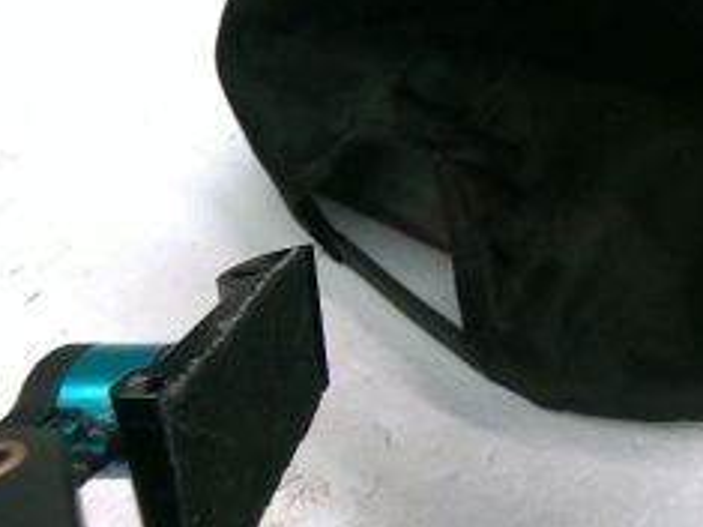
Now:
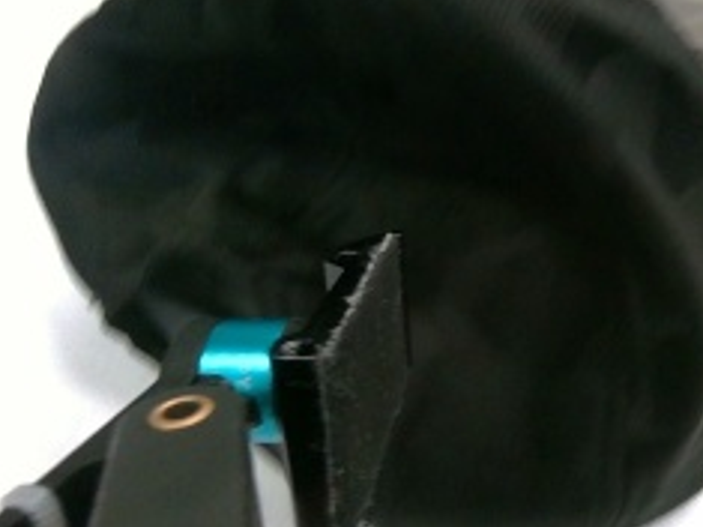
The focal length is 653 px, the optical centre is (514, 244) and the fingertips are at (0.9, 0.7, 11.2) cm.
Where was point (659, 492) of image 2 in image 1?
out of view
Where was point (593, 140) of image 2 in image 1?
out of view
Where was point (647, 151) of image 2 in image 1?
out of view
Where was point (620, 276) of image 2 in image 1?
out of view
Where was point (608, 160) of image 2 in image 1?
out of view
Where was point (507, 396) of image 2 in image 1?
[664, 277]
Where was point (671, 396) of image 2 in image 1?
out of view
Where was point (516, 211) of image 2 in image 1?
[673, 109]
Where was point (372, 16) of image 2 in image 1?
out of view
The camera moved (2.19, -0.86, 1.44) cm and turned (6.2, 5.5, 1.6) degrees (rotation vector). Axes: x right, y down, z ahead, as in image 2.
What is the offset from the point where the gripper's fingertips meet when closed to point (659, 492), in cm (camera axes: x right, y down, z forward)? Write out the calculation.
Same point in image 1: out of view, so can't triangulate
Depth by eye ≈ 13.2 cm
Right of the camera = (x - centre x) · depth / focal length = (659 - 514) · 13.2 / 653 = 2.9 cm
Down from the camera = (y - centre y) · depth / focal length = (492 - 244) · 13.2 / 653 = 5.0 cm
Offset = (right, down, depth) - fingertips = (2.9, 5.0, 13.2) - (0.9, 0.7, 11.2) = (2.0, 4.3, 2.0) cm
Between the fingers? no
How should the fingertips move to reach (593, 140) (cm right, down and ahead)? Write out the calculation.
Same point in image 1: out of view, so can't triangulate
Depth by eye ≈ 12.3 cm
Right of the camera = (x - centre x) · depth / focal length = (593 - 514) · 12.3 / 653 = 1.5 cm
Down from the camera = (y - centre y) · depth / focal length = (140 - 244) · 12.3 / 653 = -2.0 cm
Offset = (right, down, depth) - fingertips = (1.5, -2.0, 12.3) - (0.9, 0.7, 11.2) = (0.6, -2.7, 1.1) cm
Between the fingers? no
